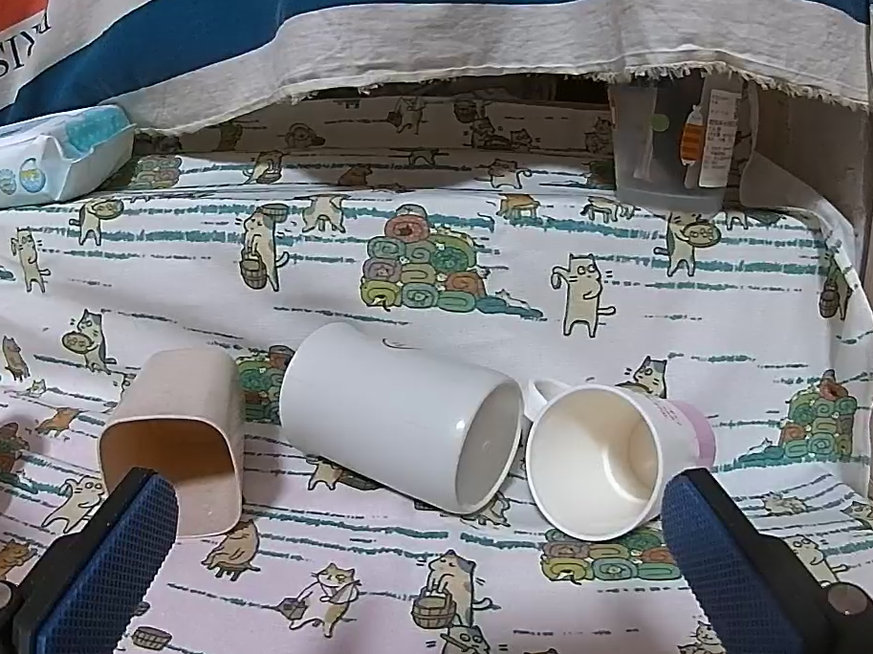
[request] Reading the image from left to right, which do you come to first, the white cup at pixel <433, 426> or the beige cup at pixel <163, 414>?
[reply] the beige cup
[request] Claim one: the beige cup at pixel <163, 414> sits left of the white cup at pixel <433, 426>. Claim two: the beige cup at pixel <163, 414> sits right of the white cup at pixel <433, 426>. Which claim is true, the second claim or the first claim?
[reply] the first claim
